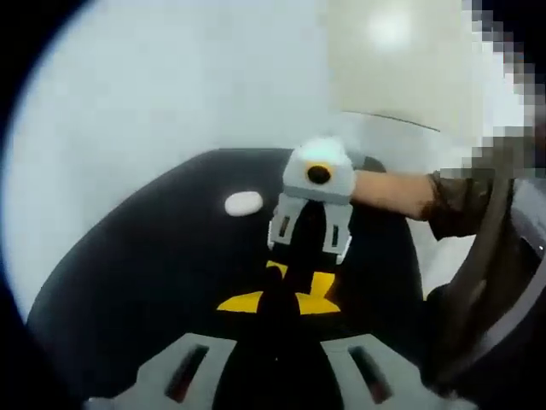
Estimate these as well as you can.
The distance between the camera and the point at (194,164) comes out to 57.4cm.
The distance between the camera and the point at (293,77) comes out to 47.6cm.
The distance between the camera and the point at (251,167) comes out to 48.1cm.
